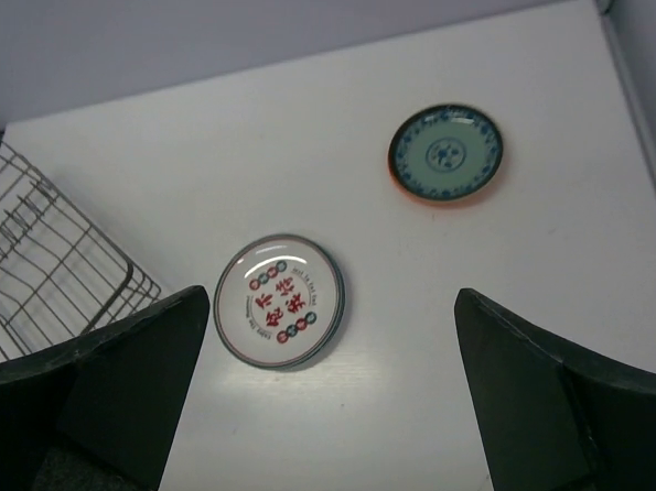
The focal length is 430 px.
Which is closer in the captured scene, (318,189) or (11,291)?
(318,189)

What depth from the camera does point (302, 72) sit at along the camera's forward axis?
721 millimetres

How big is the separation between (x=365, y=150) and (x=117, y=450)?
580 mm

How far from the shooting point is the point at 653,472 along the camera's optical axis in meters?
0.056

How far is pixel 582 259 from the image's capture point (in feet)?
1.637

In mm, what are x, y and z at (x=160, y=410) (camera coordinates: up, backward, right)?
(-44, -116, -44)

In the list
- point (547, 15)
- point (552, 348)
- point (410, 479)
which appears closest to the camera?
point (552, 348)

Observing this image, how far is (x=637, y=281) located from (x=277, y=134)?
20.91 inches

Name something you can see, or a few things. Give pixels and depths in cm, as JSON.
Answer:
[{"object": "rack", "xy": [39, 268], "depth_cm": 73.0}]

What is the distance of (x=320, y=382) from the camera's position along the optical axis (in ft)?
1.775

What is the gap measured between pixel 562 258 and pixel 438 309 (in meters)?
0.161

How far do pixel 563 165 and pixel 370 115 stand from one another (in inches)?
11.04

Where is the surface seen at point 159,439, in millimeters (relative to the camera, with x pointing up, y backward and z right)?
(-51, -116, -45)

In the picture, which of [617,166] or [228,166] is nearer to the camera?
[617,166]

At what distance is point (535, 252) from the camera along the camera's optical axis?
51.8cm

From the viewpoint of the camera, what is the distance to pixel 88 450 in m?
0.085

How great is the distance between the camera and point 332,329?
55.0cm

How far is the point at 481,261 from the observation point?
53.3 centimetres
